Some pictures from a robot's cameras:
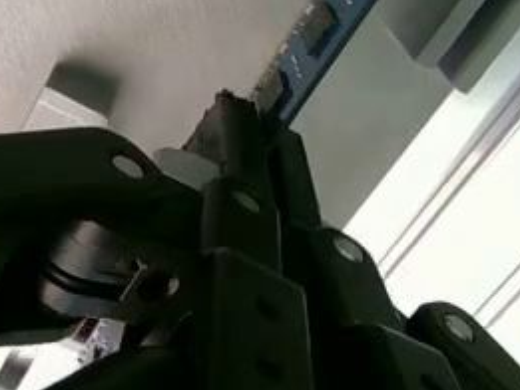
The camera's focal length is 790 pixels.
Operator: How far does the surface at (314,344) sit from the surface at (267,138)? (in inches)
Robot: approximately 2.0 inches
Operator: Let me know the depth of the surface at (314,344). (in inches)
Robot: approximately 4.5 inches
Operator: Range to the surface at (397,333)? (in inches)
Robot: approximately 4.2 inches
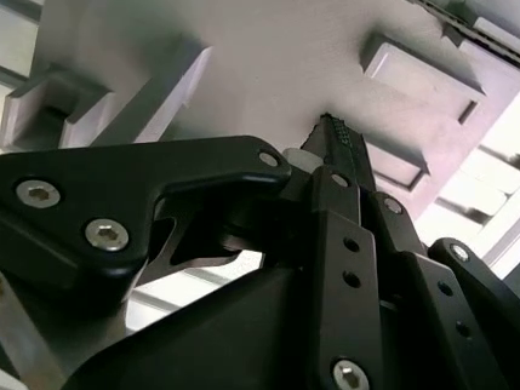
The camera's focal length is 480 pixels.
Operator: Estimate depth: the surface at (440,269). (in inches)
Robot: approximately 4.0 inches
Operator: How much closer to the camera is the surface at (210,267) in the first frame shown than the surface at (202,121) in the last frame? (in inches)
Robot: 5.7 inches
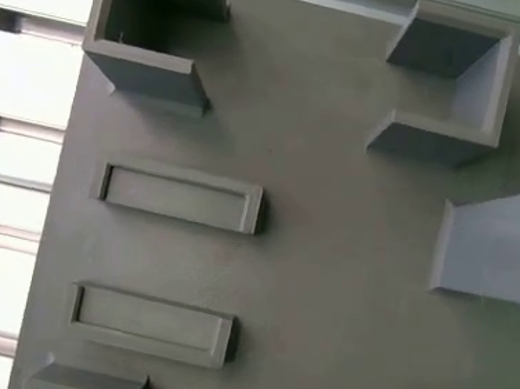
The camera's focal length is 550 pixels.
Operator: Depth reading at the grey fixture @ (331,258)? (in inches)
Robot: approximately 7.7 inches
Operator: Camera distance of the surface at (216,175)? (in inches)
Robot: approximately 7.8 inches
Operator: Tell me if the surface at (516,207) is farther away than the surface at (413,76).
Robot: no
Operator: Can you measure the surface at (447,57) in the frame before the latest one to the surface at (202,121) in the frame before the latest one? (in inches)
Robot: approximately 4.8 inches
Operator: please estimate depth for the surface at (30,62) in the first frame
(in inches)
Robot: approximately 7.5 inches
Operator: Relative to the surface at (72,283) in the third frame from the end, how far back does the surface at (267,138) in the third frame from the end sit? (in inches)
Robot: approximately 1.7 inches
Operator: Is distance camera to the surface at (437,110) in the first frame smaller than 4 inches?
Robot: no
